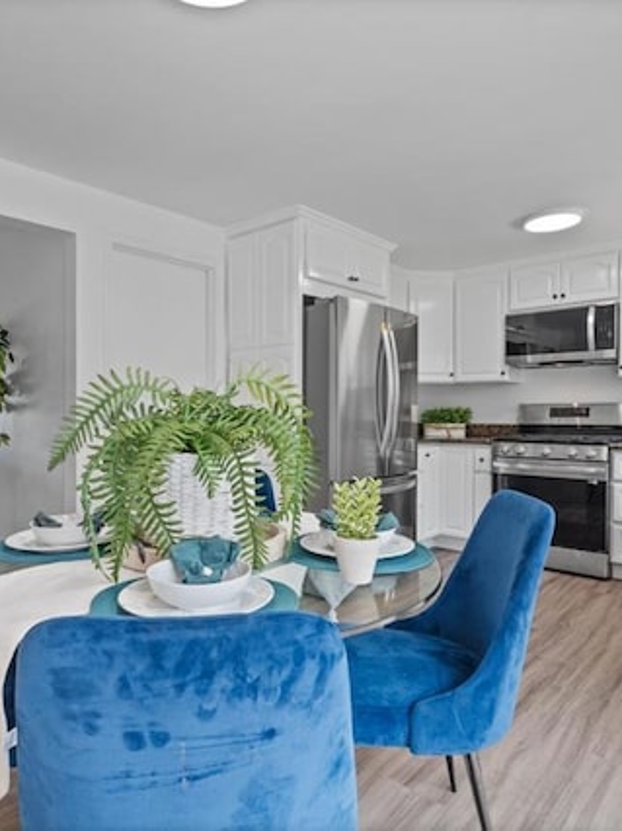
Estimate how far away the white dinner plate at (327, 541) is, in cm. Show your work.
Edges: (298, 543), (415, 546)
True size ≈ 29.1 cm
Size in pixels = √((415 - 298)² + (546 - 543)²) = 117 px
Focal length ≈ 590 px
Distance = focal length × true size / size in pixels = 590 × 29.1 / 117 = 146.7 cm
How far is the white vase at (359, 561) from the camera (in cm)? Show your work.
Edges: (356, 538), (356, 586)
True size ≈ 9.6 cm
Size in pixels = 586 - 538 = 48 px
Distance = focal length × true size / size in pixels = 590 × 9.6 / 48 = 118.0 cm
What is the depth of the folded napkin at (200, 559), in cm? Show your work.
Edges: (168, 556), (241, 553)
True size ≈ 12.4 cm
Size in pixels = √((241 - 168)² + (556 - 553)²) = 73 px
Distance = focal length × true size / size in pixels = 590 × 12.4 / 73 = 100.2 cm
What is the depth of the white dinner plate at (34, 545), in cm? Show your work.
Edges: (6, 538), (89, 546)
True size ≈ 20.7 cm
Size in pixels = √((89 - 6)² + (546 - 538)²) = 83 px
Distance = focal length × true size / size in pixels = 590 × 20.7 / 83 = 147.1 cm
